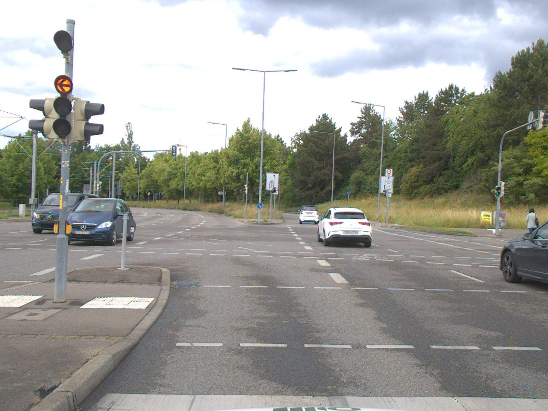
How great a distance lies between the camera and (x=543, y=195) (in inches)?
1923

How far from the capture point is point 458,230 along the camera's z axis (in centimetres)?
3446

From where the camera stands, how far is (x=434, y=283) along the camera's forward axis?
10839 millimetres

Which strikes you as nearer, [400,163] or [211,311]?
[211,311]

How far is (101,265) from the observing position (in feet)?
42.7

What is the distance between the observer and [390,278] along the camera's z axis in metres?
11.6

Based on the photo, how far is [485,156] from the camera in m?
60.5

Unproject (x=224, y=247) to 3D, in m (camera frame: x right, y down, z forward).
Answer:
(-1.75, 1.40, 19.42)

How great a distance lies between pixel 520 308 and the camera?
831 cm

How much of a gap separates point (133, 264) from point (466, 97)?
206 ft

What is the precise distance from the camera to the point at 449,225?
39.7m

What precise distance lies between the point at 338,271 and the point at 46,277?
614 centimetres

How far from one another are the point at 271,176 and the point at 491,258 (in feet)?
123

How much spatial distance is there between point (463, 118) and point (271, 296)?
54.1m

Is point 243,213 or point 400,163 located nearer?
point 243,213

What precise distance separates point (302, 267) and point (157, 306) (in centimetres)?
565

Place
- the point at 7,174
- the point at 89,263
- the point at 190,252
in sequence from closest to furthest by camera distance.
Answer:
the point at 89,263, the point at 190,252, the point at 7,174

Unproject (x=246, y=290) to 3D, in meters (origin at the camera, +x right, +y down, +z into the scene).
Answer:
(-0.47, 1.41, 9.70)

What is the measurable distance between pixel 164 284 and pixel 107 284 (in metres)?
1.05

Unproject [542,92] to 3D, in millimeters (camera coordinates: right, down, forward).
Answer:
(25377, -10114, 51529)

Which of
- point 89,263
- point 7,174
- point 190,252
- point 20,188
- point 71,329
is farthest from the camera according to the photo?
point 20,188

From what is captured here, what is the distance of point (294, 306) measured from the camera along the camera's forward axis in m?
8.47

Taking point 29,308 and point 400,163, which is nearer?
point 29,308
